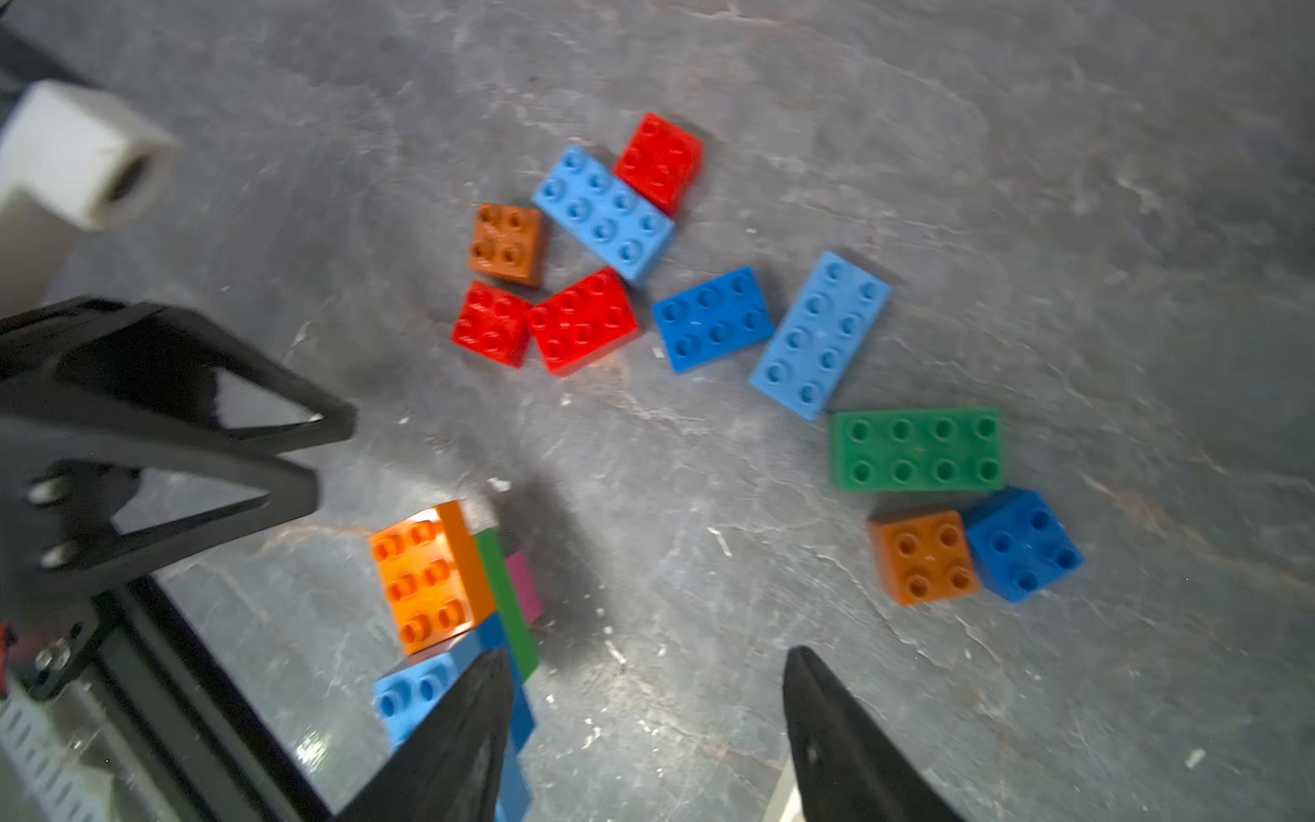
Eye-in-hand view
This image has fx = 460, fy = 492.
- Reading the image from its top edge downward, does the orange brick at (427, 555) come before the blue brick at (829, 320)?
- No.
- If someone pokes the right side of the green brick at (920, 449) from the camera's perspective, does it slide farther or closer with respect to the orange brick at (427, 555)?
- Closer.
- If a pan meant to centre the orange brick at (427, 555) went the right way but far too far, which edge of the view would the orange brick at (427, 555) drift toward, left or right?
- Right.
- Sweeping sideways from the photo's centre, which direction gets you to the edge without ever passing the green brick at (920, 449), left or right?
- Left.
